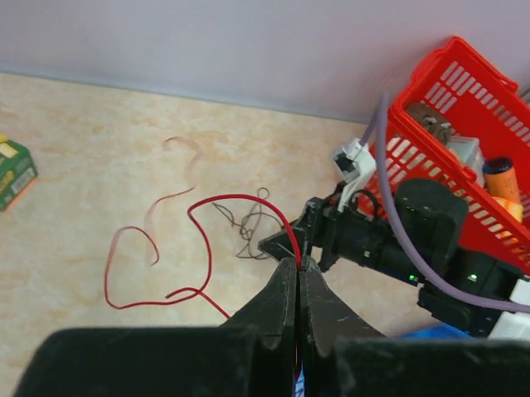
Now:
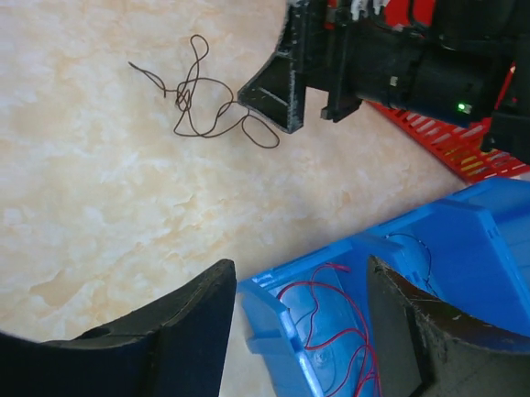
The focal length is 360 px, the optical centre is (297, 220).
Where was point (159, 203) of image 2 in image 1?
[217, 308]
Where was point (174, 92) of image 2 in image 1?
[239, 225]
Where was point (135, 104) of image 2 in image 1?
[211, 231]
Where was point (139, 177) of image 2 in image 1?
[207, 287]
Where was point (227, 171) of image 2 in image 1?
hidden
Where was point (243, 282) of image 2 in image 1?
hidden
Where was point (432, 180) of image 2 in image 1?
hidden
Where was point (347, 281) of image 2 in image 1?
hidden
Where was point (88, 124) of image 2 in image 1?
[178, 245]
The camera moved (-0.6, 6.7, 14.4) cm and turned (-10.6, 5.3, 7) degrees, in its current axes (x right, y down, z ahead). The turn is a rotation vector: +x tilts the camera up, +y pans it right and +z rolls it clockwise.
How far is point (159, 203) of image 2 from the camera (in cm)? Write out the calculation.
Same point in image 1: (217, 308)
Lens distortion: small
With the camera's turn undone = (217, 308) rotated by (10.6, -5.3, -7) degrees = (192, 252)
Disparity in y = 252 - 203 = 49 px
Pixels from centre = 252 - 220 = 32 px
Depth = (focal length * move down - pixels from centre * move ahead) / disparity = (360 * 6.7 - 32 * 14.4) / 49 = (2412 - 460.8) / 49 = 1951.2 / 49 = 39.8 cm
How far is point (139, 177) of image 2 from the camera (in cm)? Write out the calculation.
Same point in image 1: (207, 287)
Lens distortion: small
With the camera's turn undone = (207, 287) rotated by (10.6, -5.3, -7) degrees = (178, 233)
Disparity in y = 233 - 177 = 56 px
Pixels from centre = 233 - 220 = 13 px
Depth = (focal length * move down - pixels from centre * move ahead) / disparity = (360 * 6.7 - 13 * 14.4) / 56 = (2412 - 187.2) / 56 = 2224.8 / 56 = 39.7 cm
